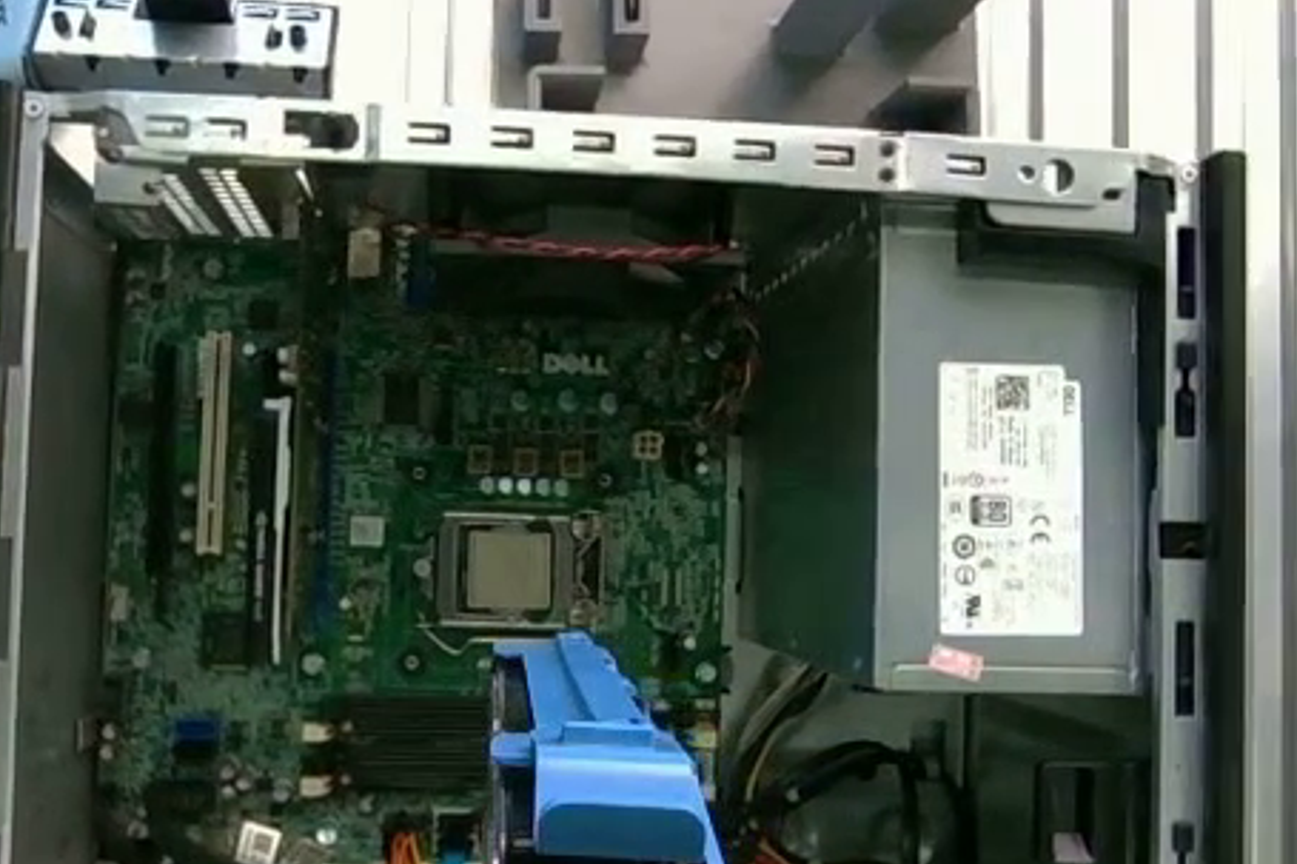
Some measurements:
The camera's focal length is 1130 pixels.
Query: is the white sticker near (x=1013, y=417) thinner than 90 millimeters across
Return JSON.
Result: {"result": true}
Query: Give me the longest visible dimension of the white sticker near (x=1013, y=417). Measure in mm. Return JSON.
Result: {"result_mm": 77}
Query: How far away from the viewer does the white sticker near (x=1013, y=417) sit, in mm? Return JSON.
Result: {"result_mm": 323}
